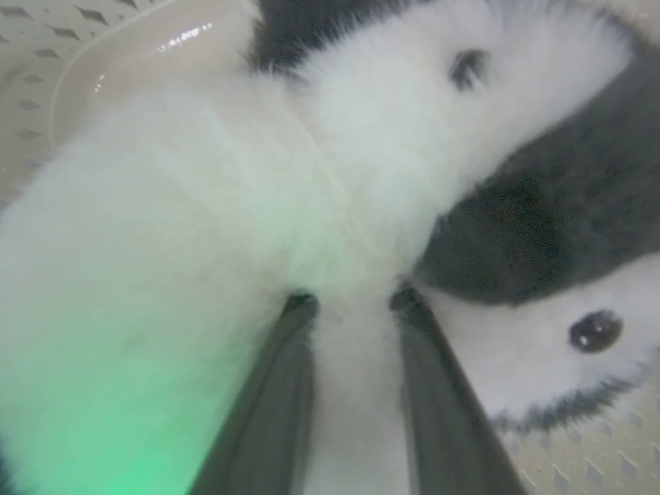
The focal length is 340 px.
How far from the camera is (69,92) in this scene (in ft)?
0.465

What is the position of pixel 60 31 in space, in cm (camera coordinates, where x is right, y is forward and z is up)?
(-10.0, 12.7, 8.0)

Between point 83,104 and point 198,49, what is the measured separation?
0.180 feet

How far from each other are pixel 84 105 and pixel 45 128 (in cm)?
1.7

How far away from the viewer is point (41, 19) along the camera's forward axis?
12.0 cm

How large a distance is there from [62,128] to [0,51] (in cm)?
3.2

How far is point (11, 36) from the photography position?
118 millimetres

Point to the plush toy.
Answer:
(202, 207)

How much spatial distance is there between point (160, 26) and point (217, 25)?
0.024m

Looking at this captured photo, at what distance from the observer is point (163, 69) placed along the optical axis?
0.138 metres

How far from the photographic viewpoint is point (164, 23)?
0.434ft

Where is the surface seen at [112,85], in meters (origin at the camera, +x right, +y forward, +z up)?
(-0.091, 0.144, 0.068)

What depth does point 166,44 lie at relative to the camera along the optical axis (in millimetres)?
136

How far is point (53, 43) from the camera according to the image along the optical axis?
129mm

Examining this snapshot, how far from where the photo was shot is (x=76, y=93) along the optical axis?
0.143 m
